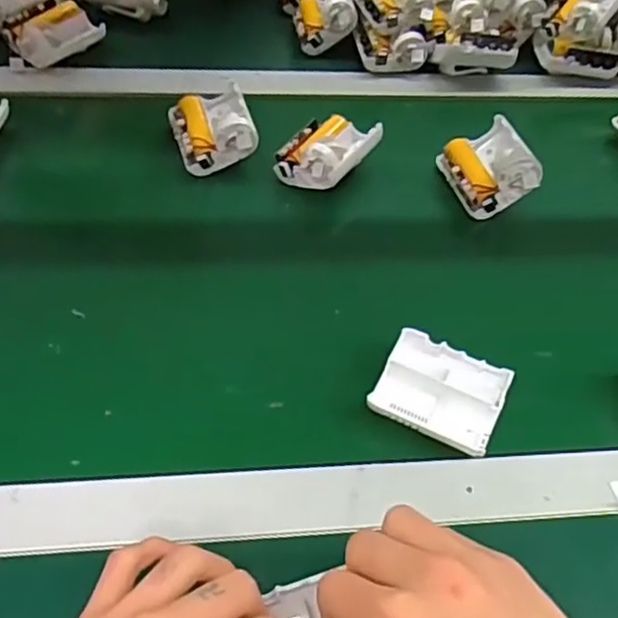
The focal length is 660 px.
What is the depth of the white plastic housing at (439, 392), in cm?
44.0
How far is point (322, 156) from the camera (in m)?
0.551
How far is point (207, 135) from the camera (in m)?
0.573
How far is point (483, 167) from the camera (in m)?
0.564
